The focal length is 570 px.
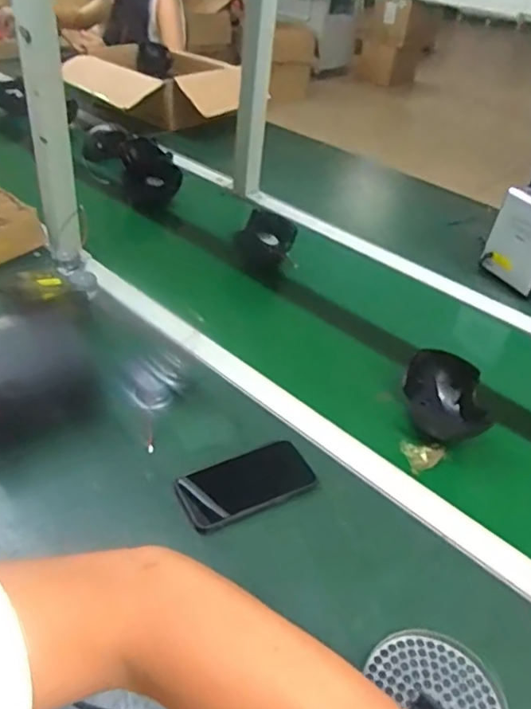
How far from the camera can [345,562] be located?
0.565 metres

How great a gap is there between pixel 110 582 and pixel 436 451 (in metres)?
0.493

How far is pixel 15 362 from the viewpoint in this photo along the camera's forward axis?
821mm

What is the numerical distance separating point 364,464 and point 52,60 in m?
0.679

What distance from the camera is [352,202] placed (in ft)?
4.785

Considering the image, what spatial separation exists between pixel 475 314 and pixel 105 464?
2.467ft

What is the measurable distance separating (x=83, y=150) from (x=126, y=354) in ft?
2.759

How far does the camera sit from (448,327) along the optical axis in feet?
3.660

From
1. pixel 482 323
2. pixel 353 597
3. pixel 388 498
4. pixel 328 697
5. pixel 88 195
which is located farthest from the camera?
pixel 88 195

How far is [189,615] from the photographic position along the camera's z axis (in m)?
0.265

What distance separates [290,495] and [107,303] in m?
0.460

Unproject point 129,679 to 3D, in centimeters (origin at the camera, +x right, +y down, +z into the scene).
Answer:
(-6.3, 15.0, 25.6)

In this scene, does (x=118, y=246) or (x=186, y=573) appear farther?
(x=118, y=246)

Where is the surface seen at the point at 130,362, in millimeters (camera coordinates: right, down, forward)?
(-183, 12, 770)

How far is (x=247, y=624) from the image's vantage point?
265 millimetres

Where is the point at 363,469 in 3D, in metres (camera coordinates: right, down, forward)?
(0.108, 0.128, 0.633)

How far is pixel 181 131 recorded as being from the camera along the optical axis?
151.5 centimetres

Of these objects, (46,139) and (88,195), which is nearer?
(46,139)

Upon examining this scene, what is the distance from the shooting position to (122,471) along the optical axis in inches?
24.31

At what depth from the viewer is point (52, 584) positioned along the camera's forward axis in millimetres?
271

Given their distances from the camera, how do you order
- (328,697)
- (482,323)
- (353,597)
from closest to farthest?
1. (328,697)
2. (353,597)
3. (482,323)

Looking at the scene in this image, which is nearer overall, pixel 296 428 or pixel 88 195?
pixel 296 428

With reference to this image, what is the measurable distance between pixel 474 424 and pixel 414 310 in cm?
49.2
